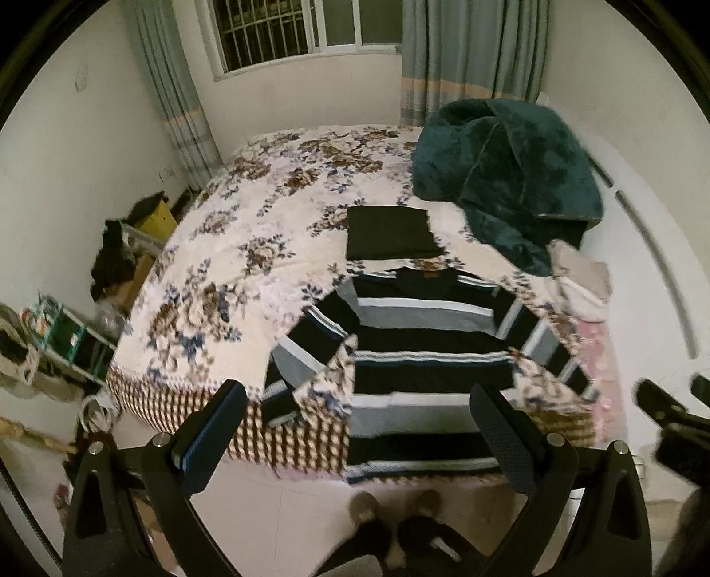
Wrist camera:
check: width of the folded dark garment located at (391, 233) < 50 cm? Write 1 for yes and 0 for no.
1
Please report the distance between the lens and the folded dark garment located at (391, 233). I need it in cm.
Around 91.4 cm.
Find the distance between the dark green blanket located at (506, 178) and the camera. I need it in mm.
Maybe 873 mm.
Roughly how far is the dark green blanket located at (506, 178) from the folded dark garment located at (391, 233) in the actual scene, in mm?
That's roughly 529 mm.
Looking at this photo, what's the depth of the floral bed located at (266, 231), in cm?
Depth: 99.3 cm.
